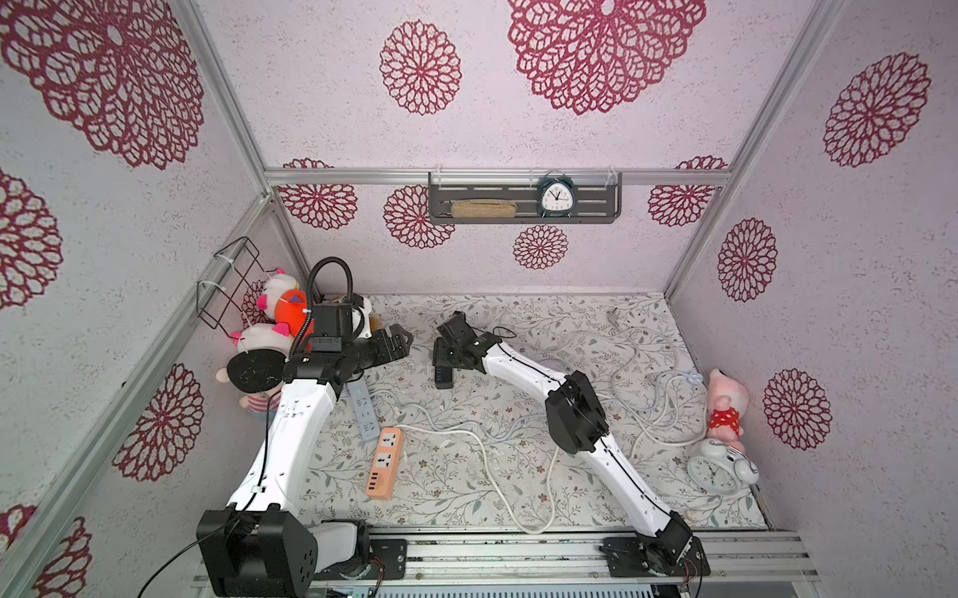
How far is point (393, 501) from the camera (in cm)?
83.2
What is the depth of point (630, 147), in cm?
90.7
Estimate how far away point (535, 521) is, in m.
0.805
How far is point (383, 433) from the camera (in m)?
0.903
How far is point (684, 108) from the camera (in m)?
0.845
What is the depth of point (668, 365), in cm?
106.9
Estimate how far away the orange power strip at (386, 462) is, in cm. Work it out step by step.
Endpoints: (378, 497), (393, 427)
Actual span ≈ 15.7 cm
Span in pixels = √((393 - 378)² + (497 - 427)²) = 72 px
Focal length ≈ 370 px
Distance = focal length · actual span / span in pixels = 370 · 15.7 / 72 = 80.7 cm
